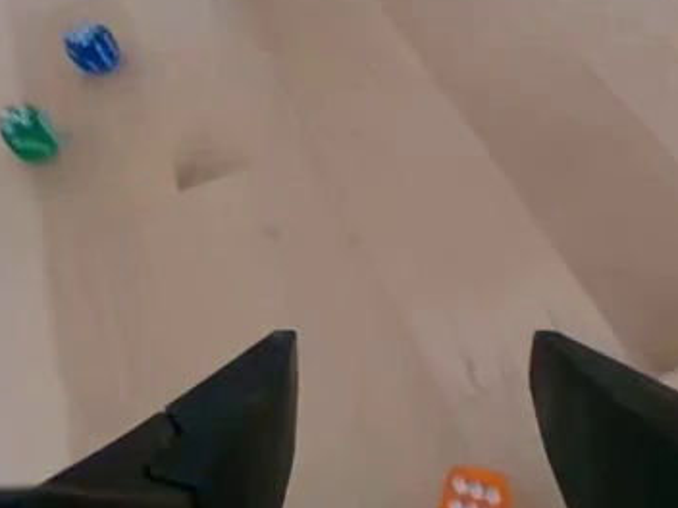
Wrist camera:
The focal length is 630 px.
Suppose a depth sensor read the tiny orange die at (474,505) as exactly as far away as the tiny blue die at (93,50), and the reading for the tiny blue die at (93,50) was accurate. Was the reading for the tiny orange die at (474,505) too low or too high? Too high
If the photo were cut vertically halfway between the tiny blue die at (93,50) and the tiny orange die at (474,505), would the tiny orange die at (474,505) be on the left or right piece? Right
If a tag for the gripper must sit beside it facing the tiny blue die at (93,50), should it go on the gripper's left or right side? Left
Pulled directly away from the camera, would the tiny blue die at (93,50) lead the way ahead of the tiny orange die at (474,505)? Yes
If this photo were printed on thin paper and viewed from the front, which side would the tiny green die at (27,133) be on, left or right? Left
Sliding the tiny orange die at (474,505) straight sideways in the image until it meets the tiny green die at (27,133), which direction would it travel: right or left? Left
